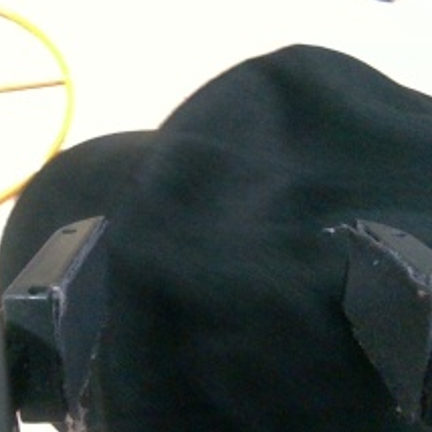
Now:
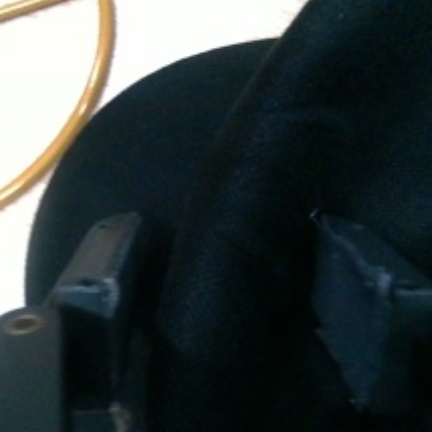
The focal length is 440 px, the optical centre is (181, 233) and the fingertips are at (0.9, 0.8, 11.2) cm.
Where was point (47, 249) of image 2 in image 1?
[17, 251]
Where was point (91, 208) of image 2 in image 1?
[64, 213]
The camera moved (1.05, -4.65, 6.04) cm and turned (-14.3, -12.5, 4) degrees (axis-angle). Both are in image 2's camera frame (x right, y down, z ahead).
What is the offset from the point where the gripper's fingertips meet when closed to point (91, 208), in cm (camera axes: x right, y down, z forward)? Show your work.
Match in image 1: (64, 213)
Lens distortion: small
Without the rotation = (64, 213) rotated by (14.3, 12.5, -4) degrees = (155, 107)
Parallax in y = 107 - 208 = -101 px
Pixels from centre = 107 - 233 = -126 px
Depth = (focal length · move down - pixels from centre · move ahead) / parallax = (440 · (-4.65) - (-126) · 6.04) / (-101) = (-2046 - (-761.04)) / (-101) = -1284.96 / (-101) = 12.7 cm
Right of the camera = (x - centre x) · depth / focal length = (91 - 181) · 12.7 / 440 = -2.6 cm
Down from the camera = (y - centre y) · depth / focal length = (208 - 233) · 12.7 / 440 = -0.7 cm
Offset = (right, down, depth) - fingertips = (-2.6, -0.7, 12.7) - (0.9, 0.8, 11.2) = (-3.5, -1.5, 1.5) cm
Between the fingers? no
